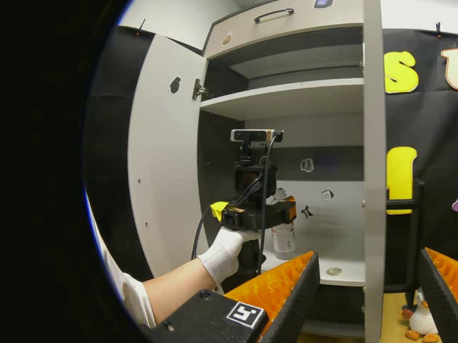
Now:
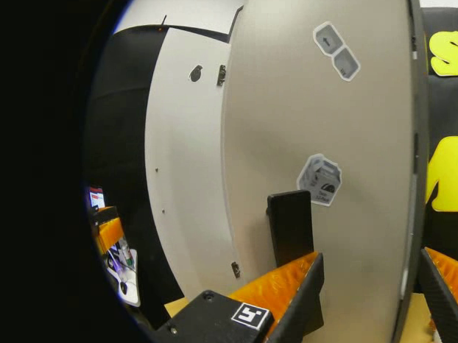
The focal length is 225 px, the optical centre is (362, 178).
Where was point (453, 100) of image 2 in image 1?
[400, 114]
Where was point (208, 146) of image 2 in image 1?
[183, 159]
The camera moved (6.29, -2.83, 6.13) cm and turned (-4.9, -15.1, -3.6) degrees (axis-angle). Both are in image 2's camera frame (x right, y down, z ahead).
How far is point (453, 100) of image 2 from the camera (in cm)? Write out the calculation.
Same point in image 1: (400, 114)
Lens distortion: too large to triangulate
Depth by eye ~ 73.6 cm
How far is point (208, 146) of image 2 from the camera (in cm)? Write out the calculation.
Same point in image 1: (183, 159)
Lens distortion: too large to triangulate
Depth by eye ~ 44.7 cm
